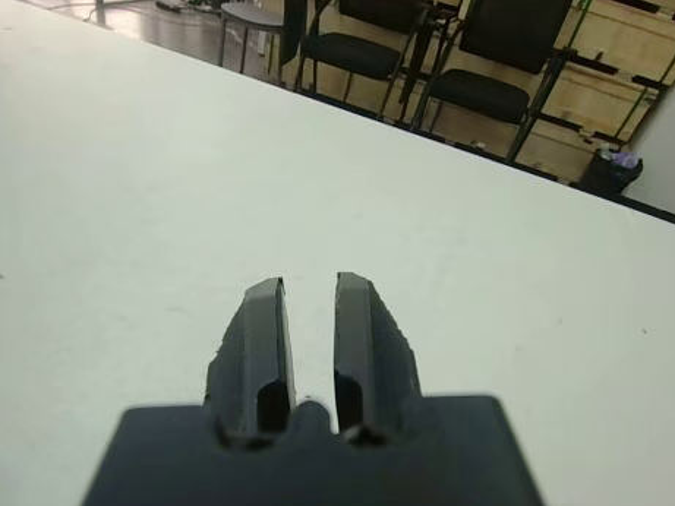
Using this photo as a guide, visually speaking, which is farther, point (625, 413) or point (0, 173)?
point (0, 173)

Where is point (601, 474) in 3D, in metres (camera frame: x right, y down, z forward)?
(0.133, 0.112, 0.212)

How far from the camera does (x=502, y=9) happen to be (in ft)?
7.328

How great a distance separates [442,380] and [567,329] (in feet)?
0.388

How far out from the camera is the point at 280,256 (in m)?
0.301

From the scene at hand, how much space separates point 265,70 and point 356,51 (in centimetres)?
77.0

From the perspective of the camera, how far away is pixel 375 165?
17.57 inches

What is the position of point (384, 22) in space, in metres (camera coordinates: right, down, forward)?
(0.232, -1.148, 2.344)

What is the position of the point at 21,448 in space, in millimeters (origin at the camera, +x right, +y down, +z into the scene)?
(-127, 78, 161)

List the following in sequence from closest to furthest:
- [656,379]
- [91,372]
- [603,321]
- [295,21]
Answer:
[91,372]
[656,379]
[603,321]
[295,21]

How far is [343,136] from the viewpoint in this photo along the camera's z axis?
0.489m

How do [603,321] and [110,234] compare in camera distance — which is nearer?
[110,234]

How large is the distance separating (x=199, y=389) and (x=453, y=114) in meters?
2.526

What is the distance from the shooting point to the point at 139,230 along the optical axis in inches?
11.46

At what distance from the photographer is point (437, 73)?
232.2 cm

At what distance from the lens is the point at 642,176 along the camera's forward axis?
2.332 m

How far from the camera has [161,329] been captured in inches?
8.95

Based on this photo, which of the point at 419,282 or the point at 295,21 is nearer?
the point at 419,282

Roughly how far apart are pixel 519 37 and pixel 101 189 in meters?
2.377

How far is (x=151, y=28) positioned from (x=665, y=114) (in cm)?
308.9

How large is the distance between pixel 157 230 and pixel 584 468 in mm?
290

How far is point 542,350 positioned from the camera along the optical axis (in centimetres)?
27.9

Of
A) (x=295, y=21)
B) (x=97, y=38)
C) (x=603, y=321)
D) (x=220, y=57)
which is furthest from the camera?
(x=220, y=57)
